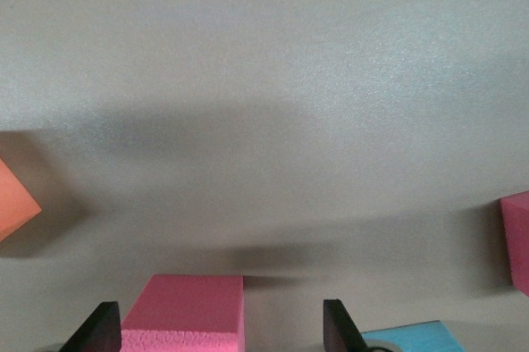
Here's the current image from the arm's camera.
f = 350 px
Left or right of the claw is the deep pink block at [182, 328]? Left
How far must I translate sideways so my jaws align with the light blue block at [426, 343] (metres)? Right 0.120 m
In the eye-in-hand camera, how far vertically is the light blue block at [426, 343] from the gripper's approach line (metres)? Down 0.043 m
how far forward must the claw go to be level with the light blue block at [426, 343]
[metres] 0.036 m
